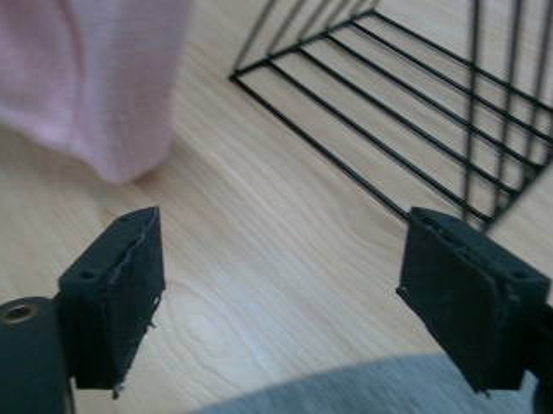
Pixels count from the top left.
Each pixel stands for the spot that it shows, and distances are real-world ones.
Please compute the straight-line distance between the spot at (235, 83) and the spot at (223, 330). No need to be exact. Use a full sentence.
The Euclidean distance from the spot at (235, 83) to the spot at (223, 330) measures 7 in.
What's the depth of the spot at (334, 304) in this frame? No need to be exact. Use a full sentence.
The distance from the camera to the spot at (334, 304) is 7 in.
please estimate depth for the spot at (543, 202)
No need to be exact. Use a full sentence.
The estimated depth of the spot at (543, 202) from the camera is 9 in.
